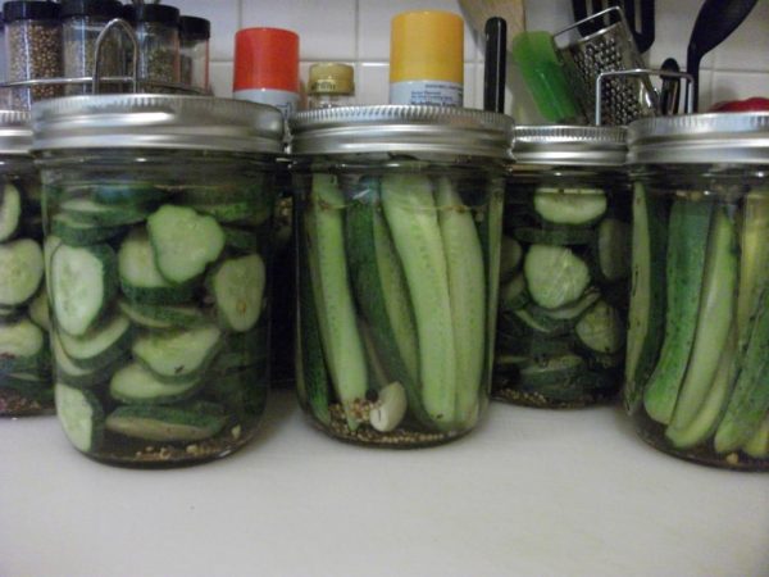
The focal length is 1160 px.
Prompt: camera to the metal canning lid near (155, 125) distance pls
Use a full sentence.
Response: Measured from the camera, the metal canning lid near (155, 125) is 0.42 meters away.

Prompt: how far away is the glass mason jar near (159, 271) from the camera in this shot
Use a full sentence.
Response: The depth of the glass mason jar near (159, 271) is 0.43 meters.

Prompt: Distance of the sliced cucumber near (426, 287) from the lens? Use a full sentence.
Response: The distance between the lens and the sliced cucumber near (426, 287) is 0.45 meters.

Prompt: Depth of the spot at pixel (395, 154) from the viewer? Use a full sentence.
Response: The spot at pixel (395, 154) appears at a camera distance of 0.44 meters.

Prompt: Depth of the spot at pixel (224, 35) minus depth of the spot at pixel (96, 439)? Use a full sentence.
Response: Taking the spot at pixel (96, 439) as the reference, the spot at pixel (224, 35) is farther away by 0.18 meters.

Prompt: depth of the spot at pixel (337, 249)
Use a full sentence.
Response: The image puts the spot at pixel (337, 249) at a depth of 0.46 meters.

